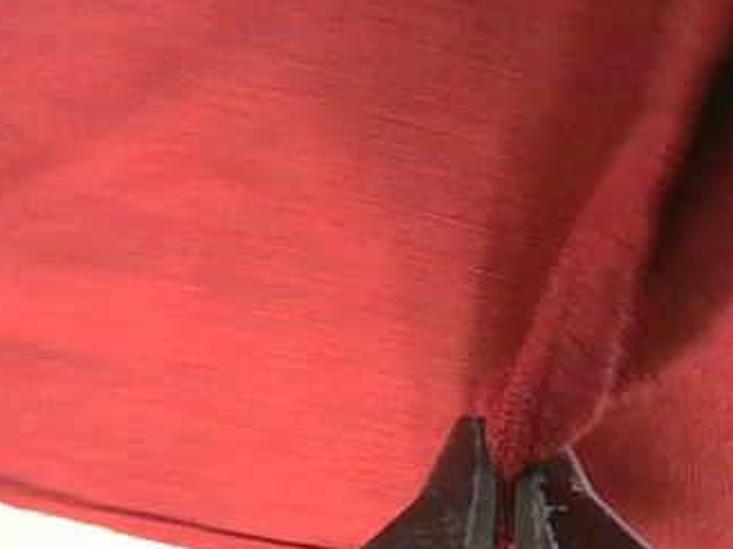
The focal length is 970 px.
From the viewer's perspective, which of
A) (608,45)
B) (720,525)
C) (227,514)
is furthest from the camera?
(227,514)

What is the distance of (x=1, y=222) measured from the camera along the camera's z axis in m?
0.225

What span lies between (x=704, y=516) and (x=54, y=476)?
16.5cm

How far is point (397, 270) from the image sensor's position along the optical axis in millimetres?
222

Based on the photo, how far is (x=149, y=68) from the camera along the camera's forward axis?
0.667ft

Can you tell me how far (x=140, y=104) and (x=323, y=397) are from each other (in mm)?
81

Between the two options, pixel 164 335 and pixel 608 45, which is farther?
pixel 164 335

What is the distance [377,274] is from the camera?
223 millimetres

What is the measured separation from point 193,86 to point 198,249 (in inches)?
1.50

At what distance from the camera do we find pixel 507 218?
8.33 inches

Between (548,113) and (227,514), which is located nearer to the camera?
(548,113)

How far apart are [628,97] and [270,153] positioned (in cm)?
7.6

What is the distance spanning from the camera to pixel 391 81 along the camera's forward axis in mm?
199

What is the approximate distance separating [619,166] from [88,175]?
0.113 metres

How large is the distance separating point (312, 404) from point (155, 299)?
4.5cm

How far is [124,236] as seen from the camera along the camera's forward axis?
0.735 feet

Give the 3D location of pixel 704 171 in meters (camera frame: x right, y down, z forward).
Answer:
(0.072, -0.022, 0.199)

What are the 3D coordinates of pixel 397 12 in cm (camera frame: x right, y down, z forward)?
(0.7, -5.1, 19.2)

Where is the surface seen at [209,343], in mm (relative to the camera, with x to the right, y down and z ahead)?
(-36, 17, 237)

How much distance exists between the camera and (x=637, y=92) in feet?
0.639

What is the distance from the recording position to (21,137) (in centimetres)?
21.4

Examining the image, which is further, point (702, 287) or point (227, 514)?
point (227, 514)

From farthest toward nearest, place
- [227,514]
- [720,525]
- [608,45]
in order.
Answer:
[227,514] → [720,525] → [608,45]
